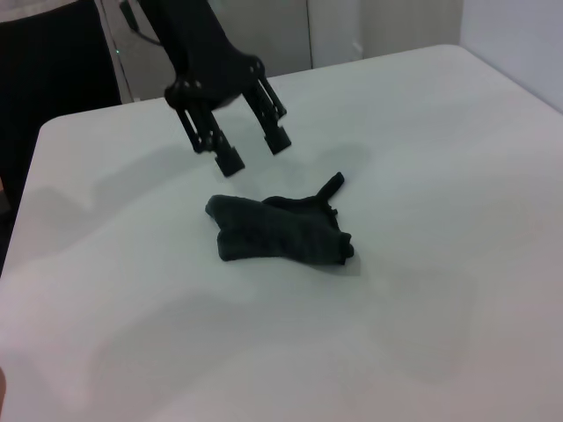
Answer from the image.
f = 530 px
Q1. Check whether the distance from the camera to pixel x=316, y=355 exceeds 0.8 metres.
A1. No

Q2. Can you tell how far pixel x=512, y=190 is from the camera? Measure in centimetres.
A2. 50.7 centimetres

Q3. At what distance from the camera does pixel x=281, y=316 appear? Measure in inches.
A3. 15.9 inches

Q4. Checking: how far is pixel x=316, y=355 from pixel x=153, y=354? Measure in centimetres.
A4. 11.7 centimetres

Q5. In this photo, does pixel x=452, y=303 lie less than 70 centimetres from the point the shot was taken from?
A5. Yes

